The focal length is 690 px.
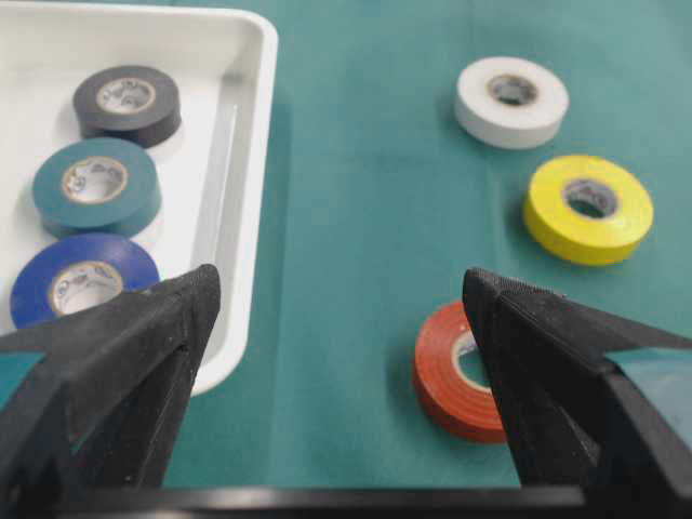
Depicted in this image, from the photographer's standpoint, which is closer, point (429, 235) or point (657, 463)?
point (657, 463)

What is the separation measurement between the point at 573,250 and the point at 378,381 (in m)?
0.14

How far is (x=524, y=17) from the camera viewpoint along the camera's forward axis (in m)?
0.56

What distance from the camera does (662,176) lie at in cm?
45.5

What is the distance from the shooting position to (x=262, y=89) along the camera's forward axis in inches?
16.71

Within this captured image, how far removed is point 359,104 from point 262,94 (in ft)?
0.29

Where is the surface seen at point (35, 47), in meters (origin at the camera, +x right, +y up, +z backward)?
(-0.209, 0.144, -0.477)

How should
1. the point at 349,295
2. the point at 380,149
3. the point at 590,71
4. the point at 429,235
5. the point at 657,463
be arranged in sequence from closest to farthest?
the point at 657,463 < the point at 349,295 < the point at 429,235 < the point at 380,149 < the point at 590,71

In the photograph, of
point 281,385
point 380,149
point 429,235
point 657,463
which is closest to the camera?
point 657,463

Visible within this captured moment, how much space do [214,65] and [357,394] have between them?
265mm

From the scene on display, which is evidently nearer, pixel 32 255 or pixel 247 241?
pixel 247 241

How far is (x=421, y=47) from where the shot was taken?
20.75 inches

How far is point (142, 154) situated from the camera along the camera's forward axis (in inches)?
16.23

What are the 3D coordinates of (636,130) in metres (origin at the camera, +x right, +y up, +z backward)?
(0.212, 0.087, -0.482)

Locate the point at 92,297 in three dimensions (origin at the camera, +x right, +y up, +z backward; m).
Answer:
(-0.132, -0.024, -0.374)

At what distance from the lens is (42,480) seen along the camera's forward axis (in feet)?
0.28

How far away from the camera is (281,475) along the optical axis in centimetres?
32.2

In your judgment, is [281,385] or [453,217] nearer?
[281,385]

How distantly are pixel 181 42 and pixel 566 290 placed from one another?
30.4 cm

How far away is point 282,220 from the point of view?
41.6 centimetres

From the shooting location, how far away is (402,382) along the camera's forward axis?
355 mm

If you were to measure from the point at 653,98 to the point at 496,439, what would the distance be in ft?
1.01
